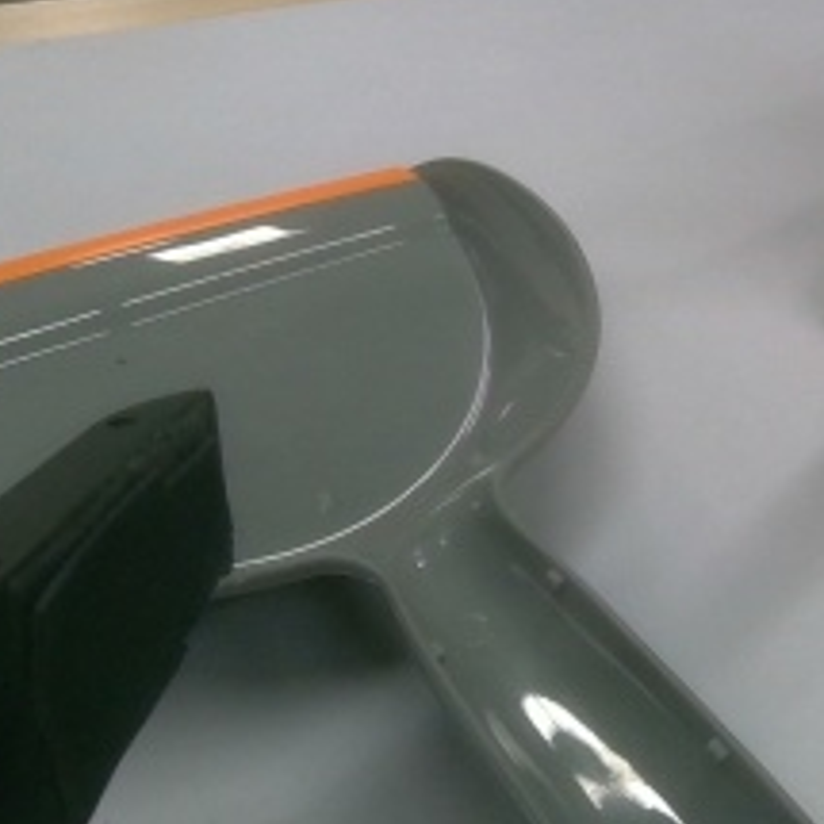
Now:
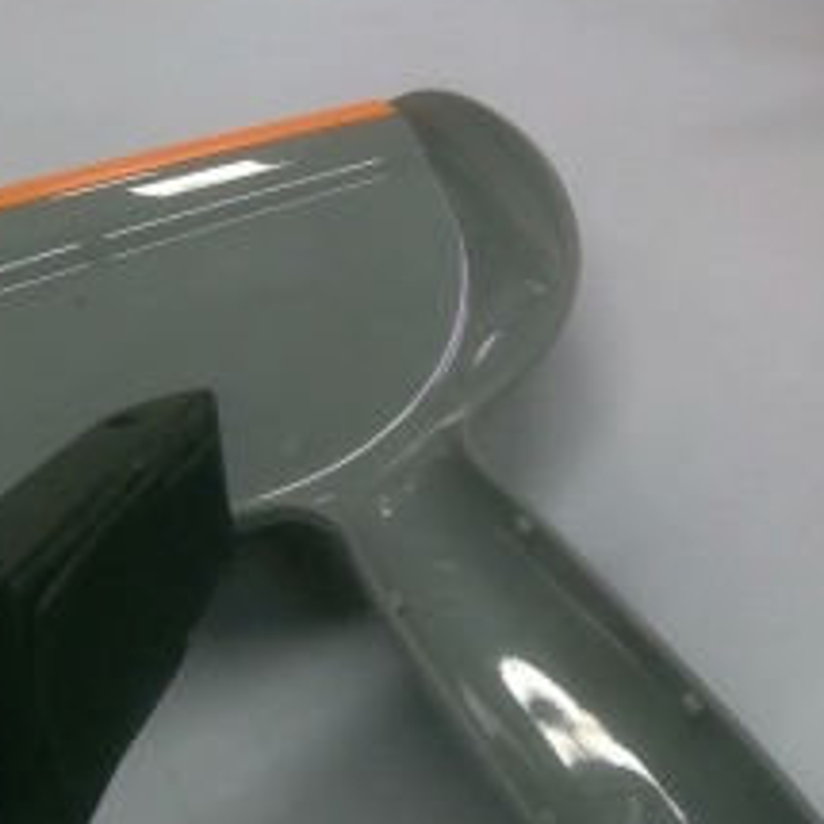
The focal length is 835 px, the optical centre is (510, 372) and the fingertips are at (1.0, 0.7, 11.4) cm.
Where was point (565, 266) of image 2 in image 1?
[585, 331]
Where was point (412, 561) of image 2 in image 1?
[446, 612]
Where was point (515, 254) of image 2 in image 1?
[536, 320]
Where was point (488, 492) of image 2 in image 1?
[520, 546]
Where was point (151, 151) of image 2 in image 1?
[170, 220]
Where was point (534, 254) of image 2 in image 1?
[555, 320]
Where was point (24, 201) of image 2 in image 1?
[48, 269]
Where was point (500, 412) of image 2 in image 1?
[524, 469]
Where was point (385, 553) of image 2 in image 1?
[421, 604]
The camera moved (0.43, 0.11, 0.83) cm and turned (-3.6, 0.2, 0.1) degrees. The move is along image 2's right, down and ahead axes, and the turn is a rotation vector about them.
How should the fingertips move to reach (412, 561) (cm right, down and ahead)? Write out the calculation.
Match in image 1: (446, 612)
Lens distortion: small
Without the rotation = (446, 612) rotated by (3.6, -0.2, -0.1) degrees = (444, 556)
Disparity in x = 444 − 412 = 32 px
Pixels from centre = 444 − 510 = -66 px
Depth = (focal length × move right − pixels from centre × move ahead) ÷ disparity = (835 × 0.43 − (-66) × 0.83) ÷ 32 = (359.05 − (-54.78)) ÷ 32 = 413.83 ÷ 32 = 12.9 cm
Right of the camera = (x − centre x) × depth ÷ focal length = (412 − 510) × 12.9 ÷ 835 = -1.5 cm
Down from the camera = (y − centre y) × depth ÷ focal length = (561 − 372) × 12.9 ÷ 835 = 2.9 cm
From the fingertips = (right, down, depth) − fingertips = (-1.5, 2.9, 12.9) − (1.0, 0.7, 11.4) = (-2.5, 2.2, 1.5) cm
Would closing now pinch that exact spot? no
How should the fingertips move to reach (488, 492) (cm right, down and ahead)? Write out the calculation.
Match in image 1: (520, 546)
Lens distortion: small
Without the rotation = (520, 546) rotated by (3.6, -0.2, -0.1) degrees = (517, 492)
Disparity in x = 517 − 488 = 29 px
Pixels from centre = 517 − 510 = 7 px
Depth = (focal length × move right − pixels from centre × move ahead) ÷ disparity = (835 × 0.43 − 7 × 0.83) ÷ 29 = (359.05 − 5.81) ÷ 29 = 353.24 ÷ 29 = 12.2 cm
Right of the camera = (x − centre x) × depth ÷ focal length = (488 − 510) × 12.2 ÷ 835 = -0.3 cm
Down from the camera = (y − centre y) × depth ÷ focal length = (492 − 372) × 12.2 ÷ 835 = 1.8 cm
From the fingertips = (right, down, depth) − fingertips = (-0.3, 1.8, 12.2) − (1.0, 0.7, 11.4) = (-1.3, 1.1, 0.8) cm
Would closing now pinch that exact spot? maybe
